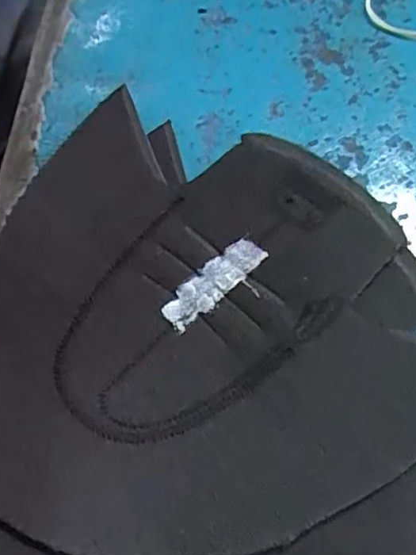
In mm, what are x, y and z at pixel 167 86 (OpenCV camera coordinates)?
(-21, -100, 298)

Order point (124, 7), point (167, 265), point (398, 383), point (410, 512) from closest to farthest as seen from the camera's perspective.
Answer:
point (410, 512)
point (398, 383)
point (167, 265)
point (124, 7)

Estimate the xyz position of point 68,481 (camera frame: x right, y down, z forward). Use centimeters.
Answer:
(-4.8, 7.0, 19.6)

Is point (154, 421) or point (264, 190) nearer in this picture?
point (154, 421)

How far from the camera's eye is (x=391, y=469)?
0.613 ft

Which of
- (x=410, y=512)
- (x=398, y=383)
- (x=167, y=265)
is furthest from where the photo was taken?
(x=167, y=265)

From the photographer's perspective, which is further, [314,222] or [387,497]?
[314,222]

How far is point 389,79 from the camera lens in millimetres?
300

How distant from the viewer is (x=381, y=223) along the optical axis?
24.8 centimetres

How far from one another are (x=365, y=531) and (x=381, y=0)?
0.972 feet

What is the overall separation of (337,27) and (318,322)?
19.6 centimetres

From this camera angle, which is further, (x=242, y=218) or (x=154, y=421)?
(x=242, y=218)

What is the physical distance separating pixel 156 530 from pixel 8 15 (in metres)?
0.52

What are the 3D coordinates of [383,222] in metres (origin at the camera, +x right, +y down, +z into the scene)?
(0.078, -0.025, 0.250)

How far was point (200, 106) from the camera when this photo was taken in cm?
28.9

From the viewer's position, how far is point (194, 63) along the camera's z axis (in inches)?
11.94

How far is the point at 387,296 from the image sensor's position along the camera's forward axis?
0.23 meters

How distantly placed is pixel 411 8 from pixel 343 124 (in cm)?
10.7

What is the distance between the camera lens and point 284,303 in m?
0.23

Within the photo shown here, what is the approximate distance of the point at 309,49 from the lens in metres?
0.32

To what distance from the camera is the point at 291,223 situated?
24.7 centimetres

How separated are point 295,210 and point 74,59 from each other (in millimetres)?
154

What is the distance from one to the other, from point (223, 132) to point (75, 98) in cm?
8.0
